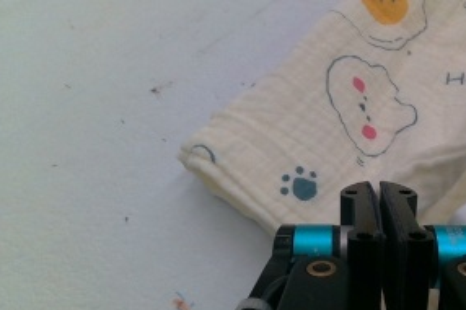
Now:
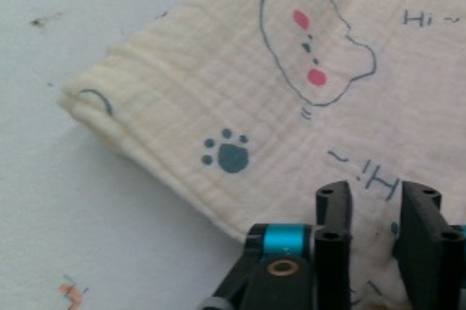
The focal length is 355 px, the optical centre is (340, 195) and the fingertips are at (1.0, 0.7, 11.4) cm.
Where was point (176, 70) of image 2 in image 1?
[261, 125]
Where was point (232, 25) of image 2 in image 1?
[304, 89]
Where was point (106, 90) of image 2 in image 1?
[210, 144]
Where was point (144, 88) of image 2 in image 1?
[237, 140]
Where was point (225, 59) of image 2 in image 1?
[299, 114]
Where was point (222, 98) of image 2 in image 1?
[296, 143]
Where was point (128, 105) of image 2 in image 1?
[226, 153]
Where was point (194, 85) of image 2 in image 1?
[275, 134]
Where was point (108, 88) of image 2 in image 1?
[211, 142]
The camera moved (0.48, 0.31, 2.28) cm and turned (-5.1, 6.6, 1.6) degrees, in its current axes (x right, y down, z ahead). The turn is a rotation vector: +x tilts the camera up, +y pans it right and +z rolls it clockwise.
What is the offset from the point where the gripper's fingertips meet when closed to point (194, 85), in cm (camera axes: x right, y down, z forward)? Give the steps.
In image 1: (275, 134)
Lens distortion: small
Corrected for the turn = (275, 134) rotated by (5.1, -6.6, -1.6) degrees = (228, 101)
Parallax in x = 228 - 194 = 34 px
Pixels from centre = 228 - 340 = -112 px
Depth = (focal length * move right - pixels from centre * move ahead) / parallax = (355 * 0.48 - (-112) * 2.28) / 34 = (170.4 - (-255.36)) / 34 = 425.76 / 34 = 12.5 cm
Right of the camera = (x - centre x) * depth / focal length = (194 - 340) * 12.5 / 355 = -5.1 cm
Down from the camera = (y - centre y) * depth / focal length = (85 - 195) * 12.5 / 355 = -3.9 cm
From the fingertips = (right, down, depth) - fingertips = (-5.1, -3.9, 12.5) - (1.0, 0.7, 11.4) = (-6.1, -4.6, 1.1) cm
Between the fingers? no
